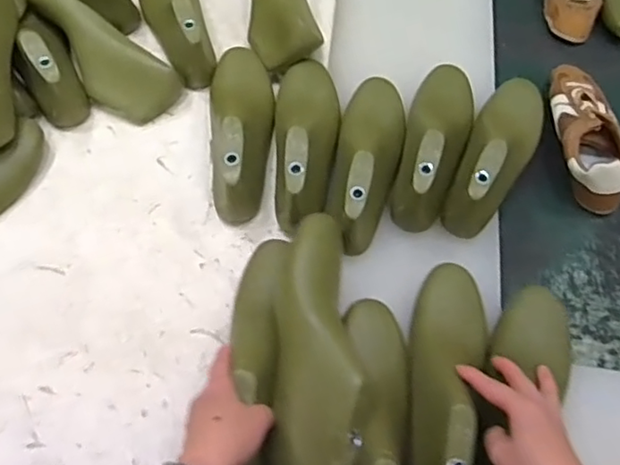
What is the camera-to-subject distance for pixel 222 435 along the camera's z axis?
0.47 m

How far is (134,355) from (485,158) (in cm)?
42.8

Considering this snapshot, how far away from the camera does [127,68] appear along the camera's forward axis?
75.3 cm

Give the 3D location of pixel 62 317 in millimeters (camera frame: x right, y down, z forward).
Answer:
(-261, 88, 656)

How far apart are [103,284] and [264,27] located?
38.2 cm

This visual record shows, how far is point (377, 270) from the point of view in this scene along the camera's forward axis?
0.68 meters

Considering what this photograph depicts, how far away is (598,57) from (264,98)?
21.72 inches

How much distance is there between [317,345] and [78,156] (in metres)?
0.40

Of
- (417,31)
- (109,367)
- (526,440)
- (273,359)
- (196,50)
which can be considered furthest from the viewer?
(417,31)

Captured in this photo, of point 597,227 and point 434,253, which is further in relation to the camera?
point 597,227

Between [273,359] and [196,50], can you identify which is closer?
[273,359]

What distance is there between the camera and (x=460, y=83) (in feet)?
2.54

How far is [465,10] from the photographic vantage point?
886 millimetres

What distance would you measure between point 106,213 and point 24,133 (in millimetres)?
141

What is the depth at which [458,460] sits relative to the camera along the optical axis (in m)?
0.53

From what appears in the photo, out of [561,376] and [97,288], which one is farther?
[97,288]

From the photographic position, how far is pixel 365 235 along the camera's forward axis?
0.69m

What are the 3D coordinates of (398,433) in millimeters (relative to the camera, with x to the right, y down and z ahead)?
(83, 184, 580)

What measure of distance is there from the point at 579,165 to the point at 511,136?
4.02 inches

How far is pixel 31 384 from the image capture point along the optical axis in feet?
2.05

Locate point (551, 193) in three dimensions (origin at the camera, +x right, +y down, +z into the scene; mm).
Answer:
(313, -52, 780)

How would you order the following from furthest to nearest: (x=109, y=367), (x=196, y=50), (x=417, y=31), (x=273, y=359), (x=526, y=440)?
(x=417, y=31), (x=196, y=50), (x=109, y=367), (x=273, y=359), (x=526, y=440)

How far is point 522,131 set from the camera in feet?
2.42
